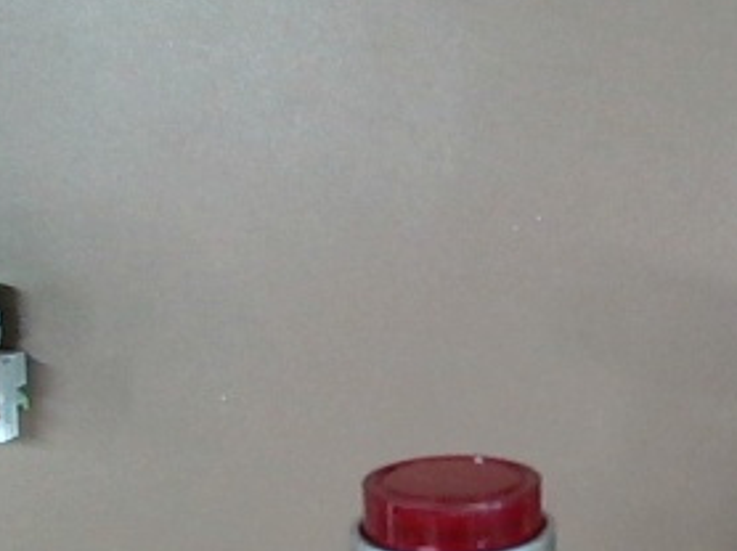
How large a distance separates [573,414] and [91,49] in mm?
237

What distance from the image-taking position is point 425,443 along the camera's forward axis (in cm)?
42.1

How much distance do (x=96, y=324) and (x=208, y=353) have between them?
0.154 feet

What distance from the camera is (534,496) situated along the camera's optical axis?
130 millimetres

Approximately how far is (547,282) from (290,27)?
0.455 feet

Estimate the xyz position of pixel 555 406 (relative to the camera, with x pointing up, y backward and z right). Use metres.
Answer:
(-0.053, -0.410, 0.076)

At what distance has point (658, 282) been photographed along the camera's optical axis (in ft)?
1.308

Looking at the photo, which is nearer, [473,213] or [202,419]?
[473,213]

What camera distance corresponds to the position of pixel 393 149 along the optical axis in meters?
0.413

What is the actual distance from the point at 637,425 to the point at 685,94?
0.132m

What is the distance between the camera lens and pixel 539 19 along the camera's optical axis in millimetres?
398

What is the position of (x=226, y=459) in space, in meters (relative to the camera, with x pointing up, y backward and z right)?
(-0.077, -0.436, -0.058)

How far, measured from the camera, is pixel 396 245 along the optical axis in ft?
1.364

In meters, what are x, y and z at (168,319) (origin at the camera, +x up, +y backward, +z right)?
(-0.019, -0.435, -0.080)

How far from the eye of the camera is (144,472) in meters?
0.443

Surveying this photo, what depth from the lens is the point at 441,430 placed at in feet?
1.376

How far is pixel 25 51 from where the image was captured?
43.4 centimetres

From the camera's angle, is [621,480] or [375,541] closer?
[375,541]

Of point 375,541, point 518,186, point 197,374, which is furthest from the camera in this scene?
point 197,374

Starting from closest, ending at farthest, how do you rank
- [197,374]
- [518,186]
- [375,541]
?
[375,541] → [518,186] → [197,374]

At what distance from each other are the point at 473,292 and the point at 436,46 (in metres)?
0.095

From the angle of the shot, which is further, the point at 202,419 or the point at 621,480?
the point at 202,419
